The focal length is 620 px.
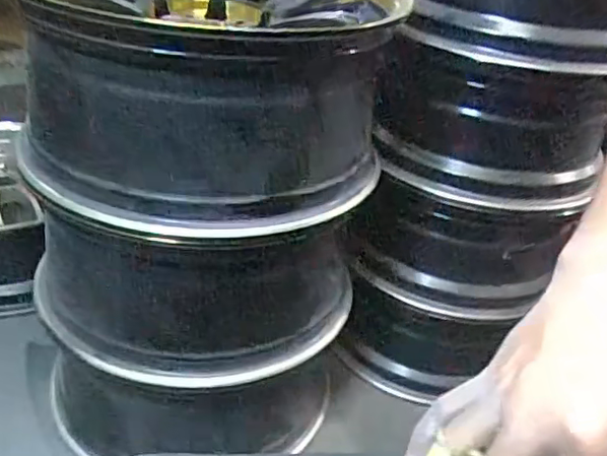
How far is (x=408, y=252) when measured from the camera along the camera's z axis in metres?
0.983

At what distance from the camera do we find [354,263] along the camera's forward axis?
99.4 cm

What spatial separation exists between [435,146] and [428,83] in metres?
0.100

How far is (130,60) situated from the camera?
591 mm

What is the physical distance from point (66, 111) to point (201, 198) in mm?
170

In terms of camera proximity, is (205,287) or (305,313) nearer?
(205,287)

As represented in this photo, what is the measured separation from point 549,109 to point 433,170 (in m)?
0.171

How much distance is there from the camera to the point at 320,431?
3.153 ft

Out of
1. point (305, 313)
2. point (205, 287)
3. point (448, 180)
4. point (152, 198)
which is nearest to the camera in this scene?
point (152, 198)

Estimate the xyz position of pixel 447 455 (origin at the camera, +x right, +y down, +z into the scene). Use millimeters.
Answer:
(67, 107, 290)

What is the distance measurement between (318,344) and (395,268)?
22.1cm

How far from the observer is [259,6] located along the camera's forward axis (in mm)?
815

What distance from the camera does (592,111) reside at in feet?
2.783

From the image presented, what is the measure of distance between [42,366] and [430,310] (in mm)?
637

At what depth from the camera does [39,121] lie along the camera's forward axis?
677mm

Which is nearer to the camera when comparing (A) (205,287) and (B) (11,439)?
(A) (205,287)

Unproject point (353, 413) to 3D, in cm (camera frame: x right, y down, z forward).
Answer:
(8.2, 30.4, 101.1)

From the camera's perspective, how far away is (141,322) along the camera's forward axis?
75.1cm

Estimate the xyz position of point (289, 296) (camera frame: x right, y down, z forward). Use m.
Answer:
(-0.018, 0.087, 0.790)

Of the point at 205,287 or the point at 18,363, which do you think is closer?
the point at 205,287

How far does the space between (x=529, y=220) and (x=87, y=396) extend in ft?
2.226

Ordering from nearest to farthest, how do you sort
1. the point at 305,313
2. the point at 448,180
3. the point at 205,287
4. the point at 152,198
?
the point at 152,198, the point at 205,287, the point at 305,313, the point at 448,180

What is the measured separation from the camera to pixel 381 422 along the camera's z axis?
1.008 metres
